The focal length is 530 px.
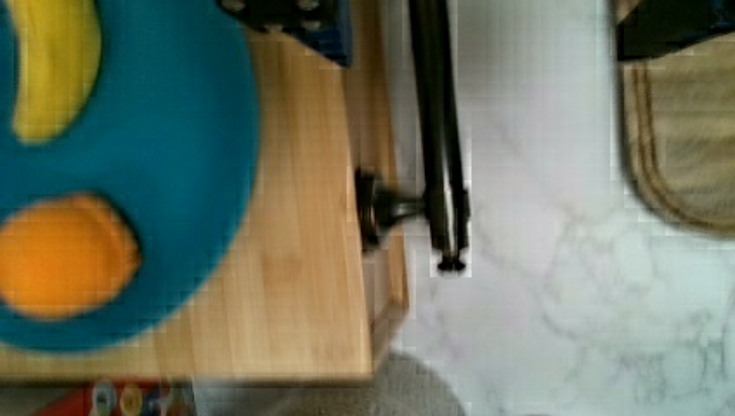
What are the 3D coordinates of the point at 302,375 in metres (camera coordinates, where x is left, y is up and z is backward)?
(0.037, -0.089, -0.275)

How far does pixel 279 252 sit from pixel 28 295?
0.109 m

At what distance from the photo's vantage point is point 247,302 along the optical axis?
0.275m

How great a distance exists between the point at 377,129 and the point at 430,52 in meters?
0.082

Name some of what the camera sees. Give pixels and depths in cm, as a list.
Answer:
- handle [439,130]: 28.7 cm

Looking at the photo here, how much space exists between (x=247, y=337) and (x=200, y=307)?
0.030 meters

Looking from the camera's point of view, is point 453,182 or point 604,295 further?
point 604,295

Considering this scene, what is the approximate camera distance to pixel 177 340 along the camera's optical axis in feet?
0.940

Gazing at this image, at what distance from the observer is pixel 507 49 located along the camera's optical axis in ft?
1.186

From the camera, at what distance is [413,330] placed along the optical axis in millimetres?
388

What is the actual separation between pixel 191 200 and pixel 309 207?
0.196ft

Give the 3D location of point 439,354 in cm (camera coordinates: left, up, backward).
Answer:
(-4.6, -11.0, -38.6)

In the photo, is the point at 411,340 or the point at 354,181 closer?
the point at 354,181

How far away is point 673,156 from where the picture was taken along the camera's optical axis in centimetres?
33.1

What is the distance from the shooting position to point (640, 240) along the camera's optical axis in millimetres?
352

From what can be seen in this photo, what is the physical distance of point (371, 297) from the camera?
0.294 m

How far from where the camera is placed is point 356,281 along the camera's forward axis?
0.261 m

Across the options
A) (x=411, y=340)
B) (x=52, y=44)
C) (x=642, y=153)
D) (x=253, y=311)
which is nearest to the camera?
(x=52, y=44)
